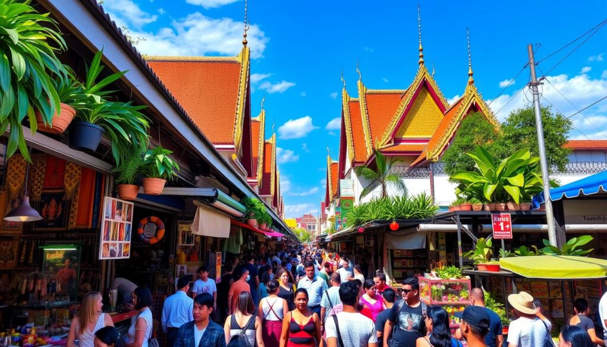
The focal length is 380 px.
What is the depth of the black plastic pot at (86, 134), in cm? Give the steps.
Edges: (69, 132), (101, 140)
True size ≈ 26.8 cm
Size in the image = √((101 - 69)² + (140 - 132)²) = 33 px
Distance = focal length × true size / size in the image = 380 × 26.8 / 33 = 308.6 cm
